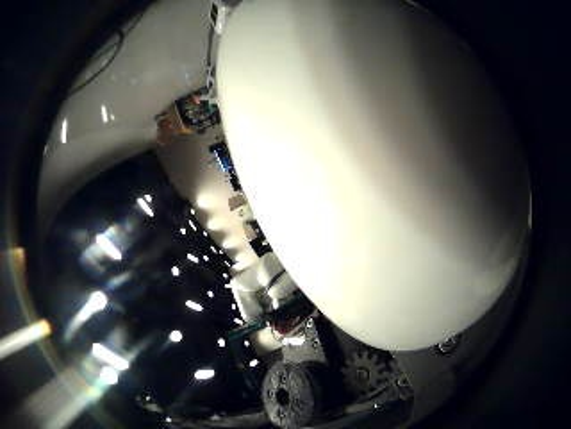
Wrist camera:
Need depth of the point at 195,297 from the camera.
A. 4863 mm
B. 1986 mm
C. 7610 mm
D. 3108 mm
D. 3108 mm
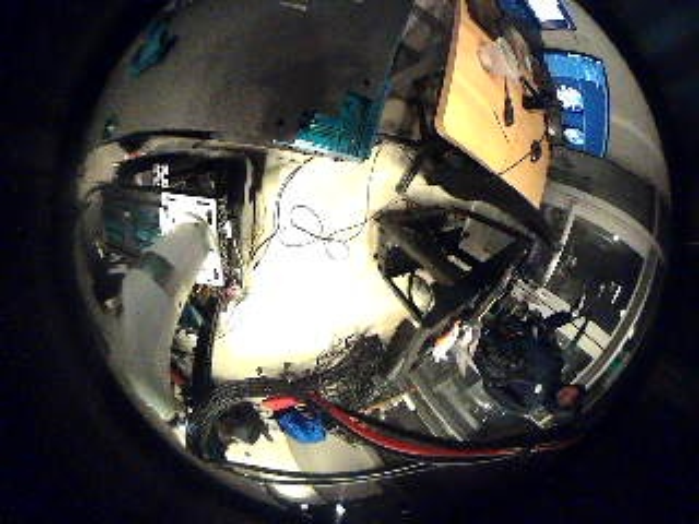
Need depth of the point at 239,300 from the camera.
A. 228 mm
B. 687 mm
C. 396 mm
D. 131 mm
B. 687 mm
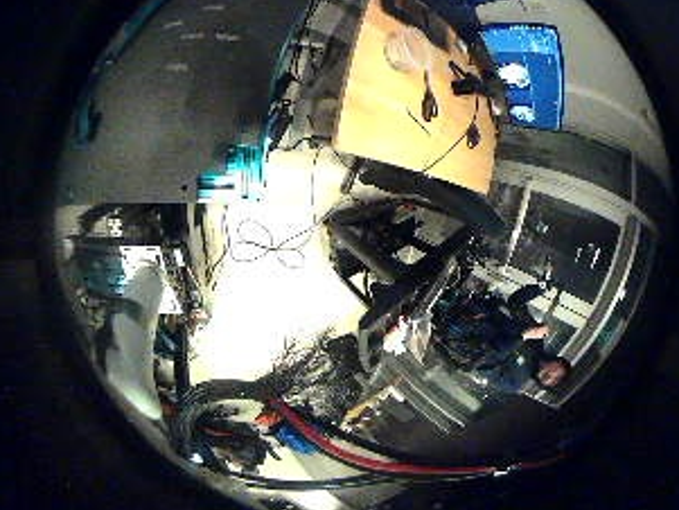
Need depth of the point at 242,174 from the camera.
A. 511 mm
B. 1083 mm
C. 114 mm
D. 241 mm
D. 241 mm
